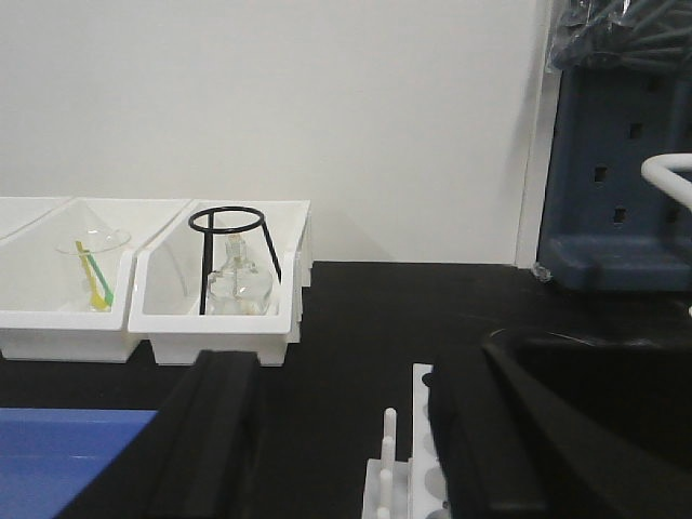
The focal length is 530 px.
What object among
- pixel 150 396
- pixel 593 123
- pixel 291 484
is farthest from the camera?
pixel 593 123

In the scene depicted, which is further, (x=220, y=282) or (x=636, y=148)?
(x=636, y=148)

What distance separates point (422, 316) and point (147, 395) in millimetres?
310

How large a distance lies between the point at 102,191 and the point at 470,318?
53.7 centimetres

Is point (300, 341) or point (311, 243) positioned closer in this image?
point (300, 341)

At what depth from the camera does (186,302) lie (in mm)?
622

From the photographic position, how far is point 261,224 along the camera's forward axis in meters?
0.574

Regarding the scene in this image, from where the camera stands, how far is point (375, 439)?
1.465 feet

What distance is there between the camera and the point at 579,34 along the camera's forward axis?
0.577 m

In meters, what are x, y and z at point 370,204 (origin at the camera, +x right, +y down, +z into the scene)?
(0.032, -0.055, 0.755)

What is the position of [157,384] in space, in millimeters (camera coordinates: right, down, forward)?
(-181, 134, 515)

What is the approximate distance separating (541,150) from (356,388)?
1.328ft

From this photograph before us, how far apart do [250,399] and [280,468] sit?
0.356 metres

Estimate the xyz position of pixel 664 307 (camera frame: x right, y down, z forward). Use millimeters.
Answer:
(378, 76, 650)

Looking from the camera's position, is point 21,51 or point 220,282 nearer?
point 220,282

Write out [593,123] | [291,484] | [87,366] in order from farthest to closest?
1. [593,123]
2. [87,366]
3. [291,484]

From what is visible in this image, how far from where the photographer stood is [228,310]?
1.910 feet

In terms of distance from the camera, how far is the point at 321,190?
2.466 ft

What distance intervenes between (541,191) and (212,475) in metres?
0.713

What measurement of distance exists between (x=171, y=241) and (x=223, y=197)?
18.5 cm

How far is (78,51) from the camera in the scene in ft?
2.290

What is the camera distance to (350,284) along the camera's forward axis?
28.14 inches

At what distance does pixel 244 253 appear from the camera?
23.41 inches
